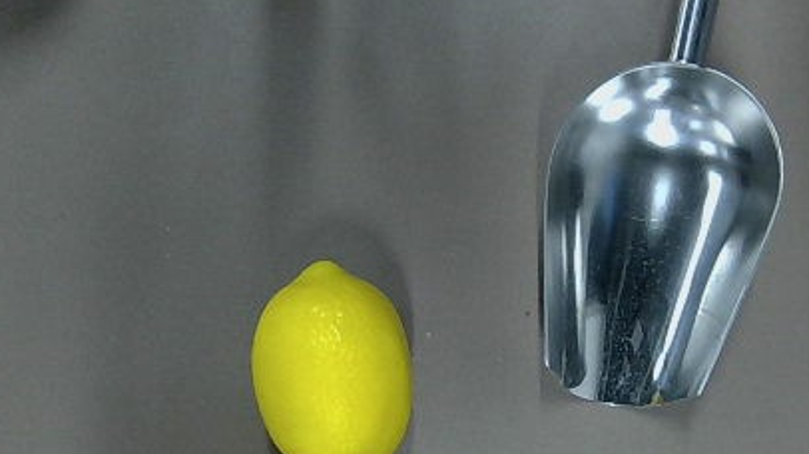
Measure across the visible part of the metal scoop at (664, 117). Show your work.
Real size ≈ 8.2 cm
Endpoints: (593, 92), (780, 159)
Size in pixels = √((780 − 593)² + (159 − 92)²) = 199 px
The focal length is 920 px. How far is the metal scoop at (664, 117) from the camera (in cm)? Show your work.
Distance from the camera = focal length × real size ÷ size in pixels = 920 × 8.2 ÷ 199 = 37.9 cm
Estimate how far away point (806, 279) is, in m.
0.42
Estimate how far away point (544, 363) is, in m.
0.42
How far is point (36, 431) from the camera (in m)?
0.41
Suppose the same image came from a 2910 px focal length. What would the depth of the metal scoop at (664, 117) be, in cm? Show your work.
Distance from the camera = focal length × real size ÷ size in pixels = 2910 × 8.2 ÷ 199 = 119.9 cm
